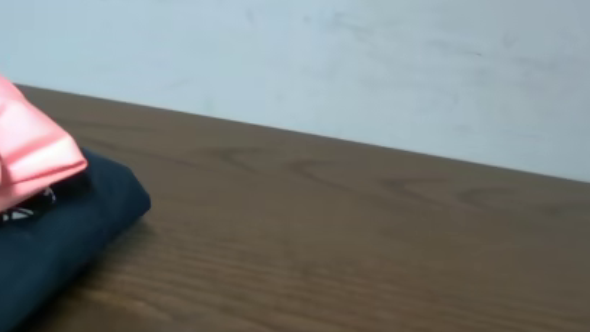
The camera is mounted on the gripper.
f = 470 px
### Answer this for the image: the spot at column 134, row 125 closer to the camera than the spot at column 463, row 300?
No

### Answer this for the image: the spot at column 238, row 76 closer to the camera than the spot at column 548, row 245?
No

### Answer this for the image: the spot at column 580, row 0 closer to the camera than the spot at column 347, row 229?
No

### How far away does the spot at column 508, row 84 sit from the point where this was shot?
Roughly 61.1 cm.

